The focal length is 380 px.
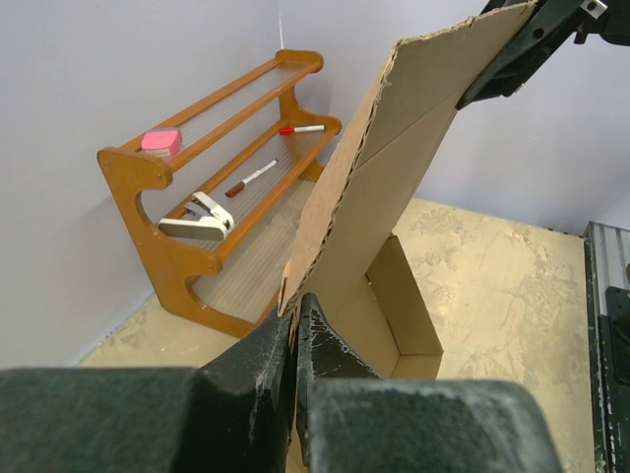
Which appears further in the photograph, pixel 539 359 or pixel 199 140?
pixel 539 359

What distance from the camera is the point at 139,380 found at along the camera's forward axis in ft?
0.106

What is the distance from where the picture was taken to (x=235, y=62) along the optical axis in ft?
2.490

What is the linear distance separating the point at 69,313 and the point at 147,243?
16.5 centimetres

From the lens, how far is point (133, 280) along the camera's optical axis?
66.1 cm

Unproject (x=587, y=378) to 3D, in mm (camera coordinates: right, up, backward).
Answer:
(389, -202, -551)

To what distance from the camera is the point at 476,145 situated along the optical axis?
821 millimetres

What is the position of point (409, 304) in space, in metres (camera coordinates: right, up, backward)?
(0.112, -0.081, -0.477)

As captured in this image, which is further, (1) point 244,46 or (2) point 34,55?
(1) point 244,46

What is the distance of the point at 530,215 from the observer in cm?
86.2

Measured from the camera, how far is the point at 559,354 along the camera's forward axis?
0.582 metres

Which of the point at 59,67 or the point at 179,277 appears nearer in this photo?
the point at 59,67

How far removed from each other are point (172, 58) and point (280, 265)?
40.1 centimetres

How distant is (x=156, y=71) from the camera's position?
59.7cm

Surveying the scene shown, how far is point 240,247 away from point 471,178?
53.8 cm

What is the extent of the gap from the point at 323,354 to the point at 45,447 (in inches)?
2.50

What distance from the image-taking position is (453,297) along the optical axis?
0.676 metres

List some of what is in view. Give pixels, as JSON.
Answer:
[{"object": "cardboard", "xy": [374, 187]}]
